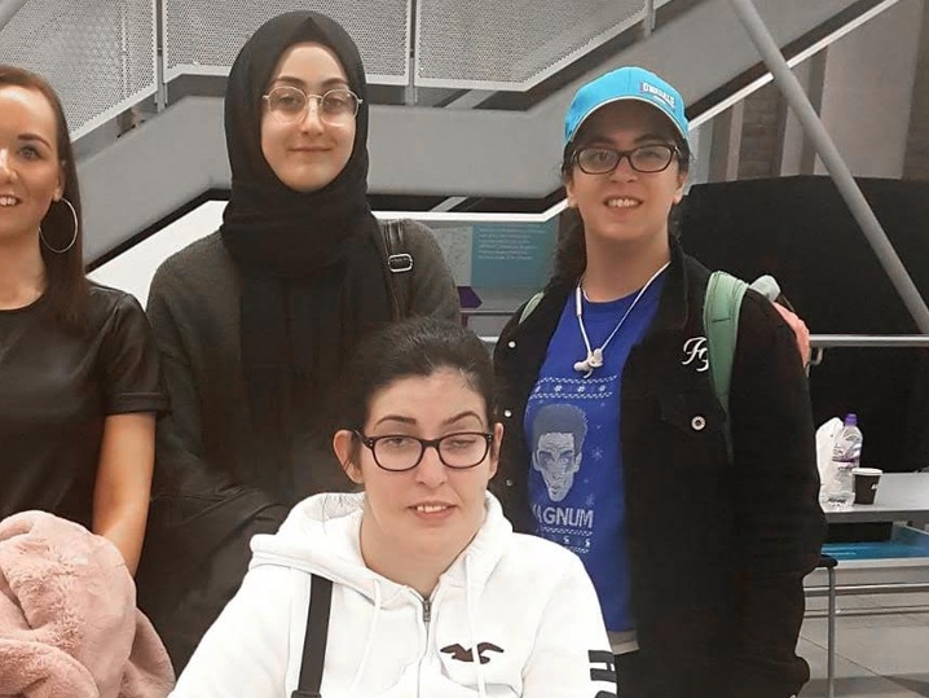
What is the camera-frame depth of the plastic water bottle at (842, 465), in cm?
335.4
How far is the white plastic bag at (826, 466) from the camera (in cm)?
337.3
